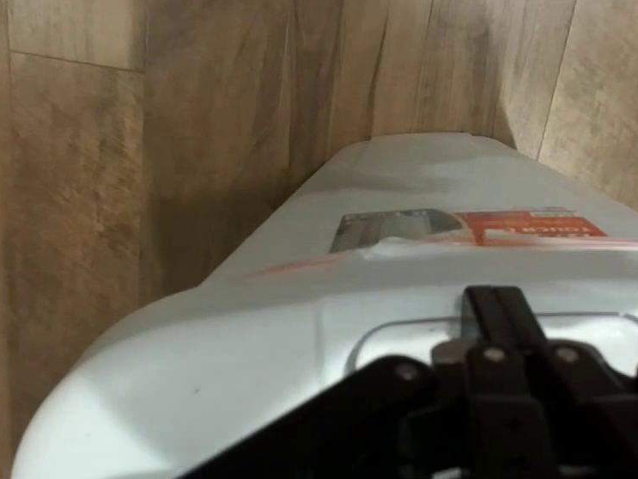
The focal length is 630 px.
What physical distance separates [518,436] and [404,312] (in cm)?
8.0

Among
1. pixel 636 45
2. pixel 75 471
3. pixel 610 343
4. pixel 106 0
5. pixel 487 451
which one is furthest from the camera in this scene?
pixel 106 0

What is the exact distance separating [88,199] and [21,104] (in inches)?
4.96

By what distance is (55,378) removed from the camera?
0.878 metres

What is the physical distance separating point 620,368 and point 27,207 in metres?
0.782

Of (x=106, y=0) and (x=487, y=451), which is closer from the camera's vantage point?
(x=487, y=451)

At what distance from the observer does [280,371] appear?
0.172 metres

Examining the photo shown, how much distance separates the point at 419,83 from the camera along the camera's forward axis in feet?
2.326

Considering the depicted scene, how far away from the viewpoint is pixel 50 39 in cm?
74.5

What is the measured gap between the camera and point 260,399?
6.83 inches

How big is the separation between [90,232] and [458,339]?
72.4cm

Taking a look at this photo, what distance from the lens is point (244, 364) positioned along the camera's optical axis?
173mm

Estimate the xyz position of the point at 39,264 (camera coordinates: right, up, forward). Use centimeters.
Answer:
(-34.7, -3.2, 83.0)

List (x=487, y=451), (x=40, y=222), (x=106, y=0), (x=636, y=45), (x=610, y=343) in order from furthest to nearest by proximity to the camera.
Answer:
(x=40, y=222) > (x=106, y=0) > (x=636, y=45) > (x=610, y=343) > (x=487, y=451)

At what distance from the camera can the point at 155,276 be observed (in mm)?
816

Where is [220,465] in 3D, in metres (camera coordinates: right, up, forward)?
(-0.015, -0.034, 0.095)

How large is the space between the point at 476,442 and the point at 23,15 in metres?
0.786

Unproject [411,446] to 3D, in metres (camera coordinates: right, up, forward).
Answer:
(0.018, -0.040, 0.119)

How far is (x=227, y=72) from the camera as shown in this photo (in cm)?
73.2

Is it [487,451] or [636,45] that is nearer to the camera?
[487,451]

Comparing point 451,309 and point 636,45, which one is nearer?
point 451,309

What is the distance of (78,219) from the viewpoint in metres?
0.806

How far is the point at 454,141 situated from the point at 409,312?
494mm
